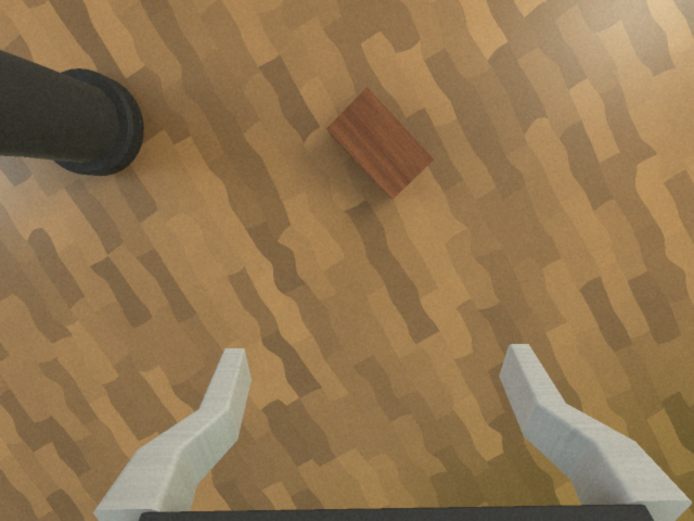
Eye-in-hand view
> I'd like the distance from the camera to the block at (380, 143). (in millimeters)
approx. 327 mm
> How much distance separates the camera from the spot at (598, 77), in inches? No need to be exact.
approx. 13 in
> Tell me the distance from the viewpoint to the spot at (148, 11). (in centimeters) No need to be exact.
approx. 35 cm
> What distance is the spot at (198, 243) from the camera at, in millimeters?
approx. 380 mm
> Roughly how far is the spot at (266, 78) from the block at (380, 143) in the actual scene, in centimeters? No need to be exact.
approx. 12 cm
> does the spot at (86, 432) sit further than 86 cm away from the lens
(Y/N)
N
